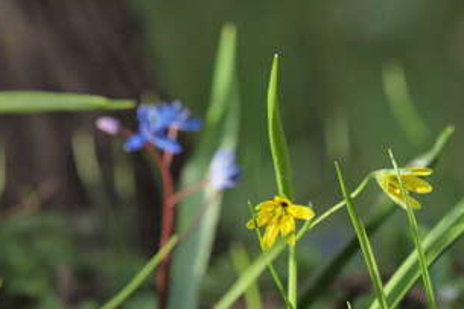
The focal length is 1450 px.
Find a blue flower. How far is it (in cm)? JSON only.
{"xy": [162, 127], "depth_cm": 50.1}
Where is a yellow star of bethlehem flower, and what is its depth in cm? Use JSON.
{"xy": [279, 219], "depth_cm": 42.3}
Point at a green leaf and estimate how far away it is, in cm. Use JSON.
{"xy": [203, 203], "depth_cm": 57.8}
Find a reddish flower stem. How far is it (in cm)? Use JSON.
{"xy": [166, 261], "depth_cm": 48.3}
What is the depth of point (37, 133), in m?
0.722
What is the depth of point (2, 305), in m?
0.606
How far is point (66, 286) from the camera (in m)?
0.612
